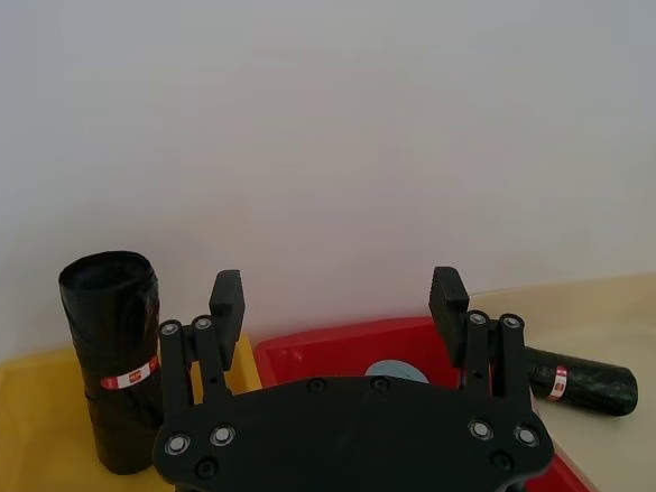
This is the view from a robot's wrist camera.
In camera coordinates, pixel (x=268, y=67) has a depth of 27 centimeters.
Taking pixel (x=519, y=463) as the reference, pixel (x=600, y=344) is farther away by 45 centimeters.
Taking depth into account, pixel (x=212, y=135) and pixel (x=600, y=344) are 53 centimeters apart.
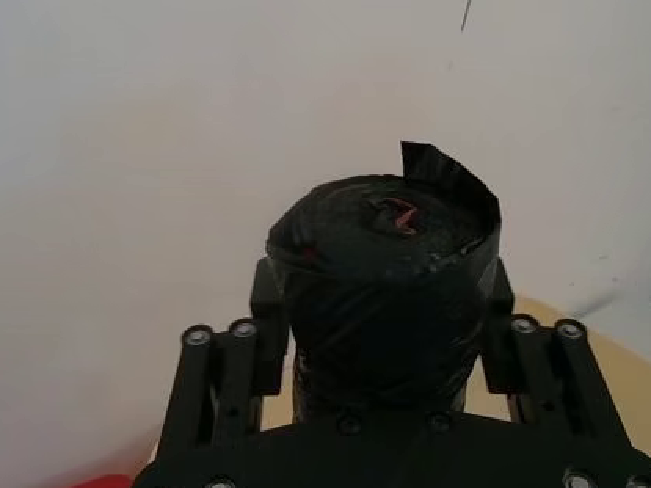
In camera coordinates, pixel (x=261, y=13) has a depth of 31 centimeters.
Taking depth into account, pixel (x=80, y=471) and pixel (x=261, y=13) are 27 centimeters apart.
